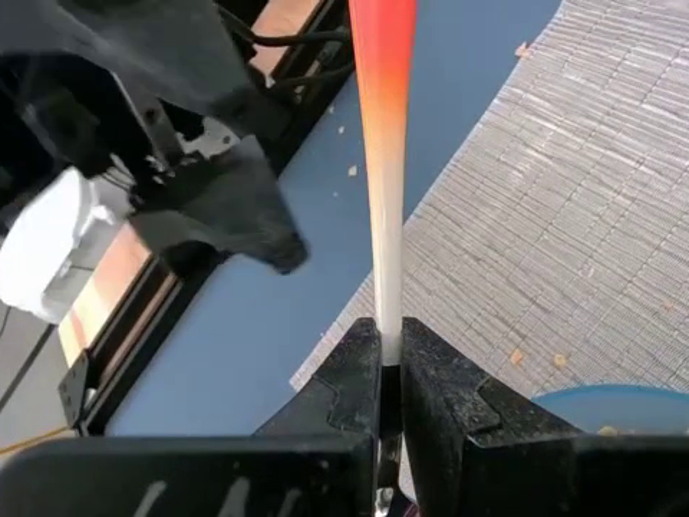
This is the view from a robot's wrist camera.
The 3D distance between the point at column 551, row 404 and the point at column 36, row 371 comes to 279 cm.
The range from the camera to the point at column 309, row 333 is 37 cm.
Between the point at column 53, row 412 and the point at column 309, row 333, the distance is 233 cm.
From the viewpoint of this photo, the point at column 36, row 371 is 238 cm away.
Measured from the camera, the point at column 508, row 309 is 29 cm away.
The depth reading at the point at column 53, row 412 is 216 cm.
